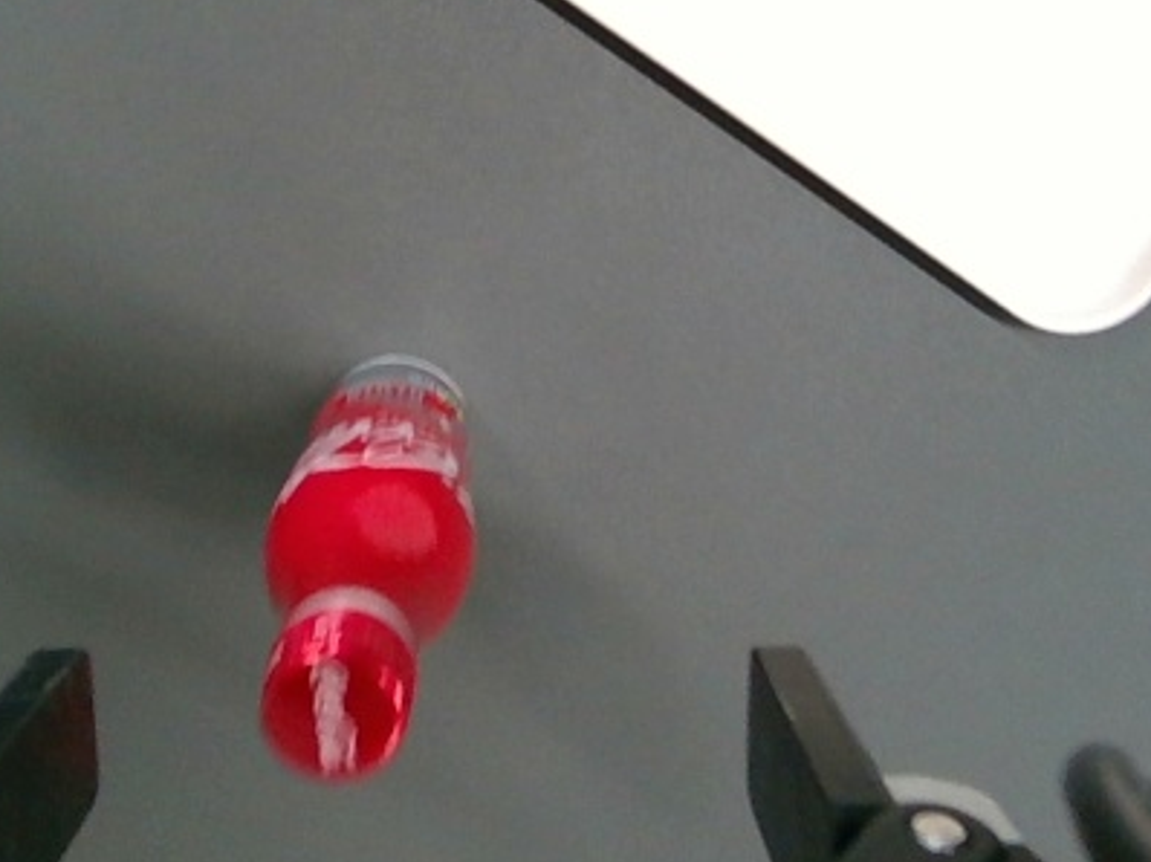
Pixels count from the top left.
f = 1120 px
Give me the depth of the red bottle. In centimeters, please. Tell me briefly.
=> Roughly 23.6 cm from the viewpoint.
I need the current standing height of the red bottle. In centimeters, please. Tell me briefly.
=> It's 17.9 cm tall.
